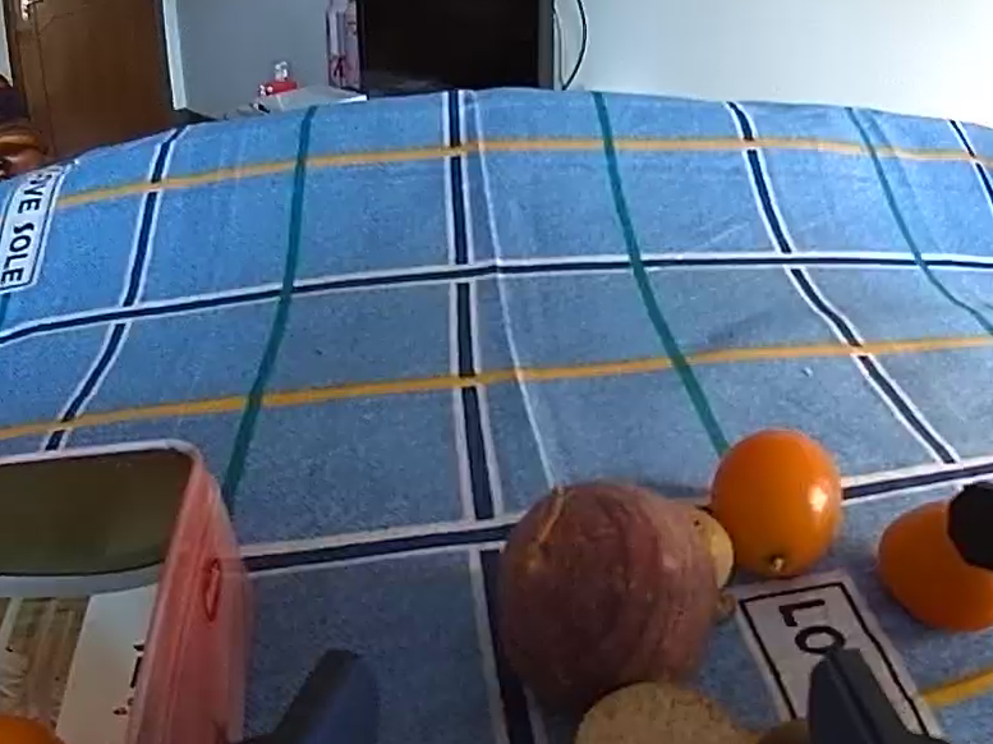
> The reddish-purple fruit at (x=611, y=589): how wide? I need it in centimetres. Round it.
4
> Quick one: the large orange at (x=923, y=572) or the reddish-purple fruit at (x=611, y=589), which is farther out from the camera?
large orange
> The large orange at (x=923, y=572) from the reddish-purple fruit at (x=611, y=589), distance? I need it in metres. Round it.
0.09
